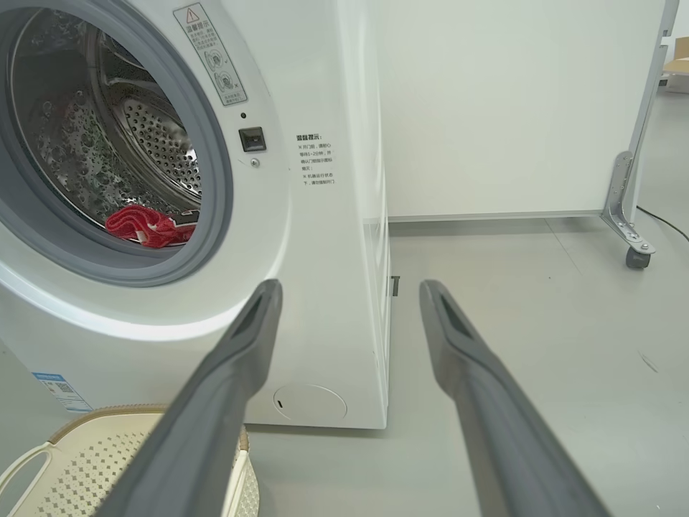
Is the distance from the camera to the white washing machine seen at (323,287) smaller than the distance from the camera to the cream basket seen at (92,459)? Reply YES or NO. YES
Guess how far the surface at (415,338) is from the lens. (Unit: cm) 68.0cm
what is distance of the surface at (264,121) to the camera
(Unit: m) 0.293m
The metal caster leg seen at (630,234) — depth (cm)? 80.0cm
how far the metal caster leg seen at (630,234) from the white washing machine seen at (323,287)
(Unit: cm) 80.4cm
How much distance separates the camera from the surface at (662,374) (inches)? 22.1in
